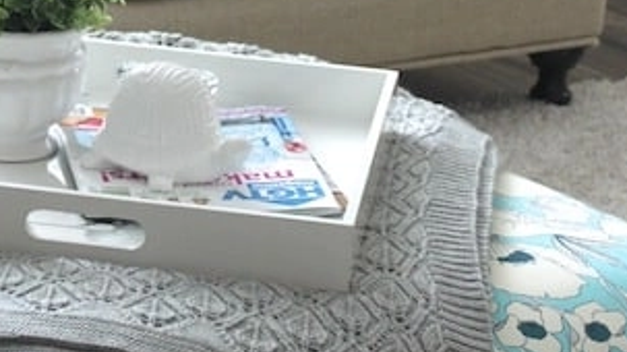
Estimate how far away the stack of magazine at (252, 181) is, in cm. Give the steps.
Edge pixels: (55, 142), (321, 166)
True size: about 23.2 cm
Size in the image = sqrt((321 - 55)^2 + (166 - 142)^2) = 267 px
Focal length: about 2390 px
Depth = focal length * true size / size in the image = 2390 * 23.2 / 267 = 207.7 cm
